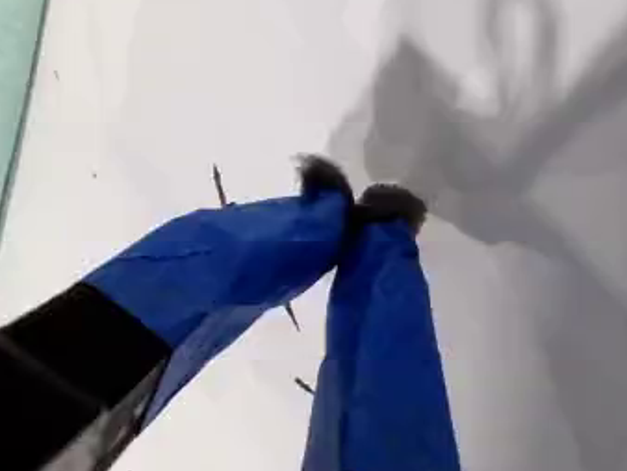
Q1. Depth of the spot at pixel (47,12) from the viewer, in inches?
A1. About 12.2 inches.

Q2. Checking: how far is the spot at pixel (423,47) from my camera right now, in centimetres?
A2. About 20.2 centimetres.

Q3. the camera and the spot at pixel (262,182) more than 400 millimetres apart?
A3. No.

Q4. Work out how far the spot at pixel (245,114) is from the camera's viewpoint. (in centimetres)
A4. About 24.7 centimetres.

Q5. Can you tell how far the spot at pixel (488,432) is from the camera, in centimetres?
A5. About 20.9 centimetres.

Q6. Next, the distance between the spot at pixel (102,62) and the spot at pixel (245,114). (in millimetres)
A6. About 67 millimetres.

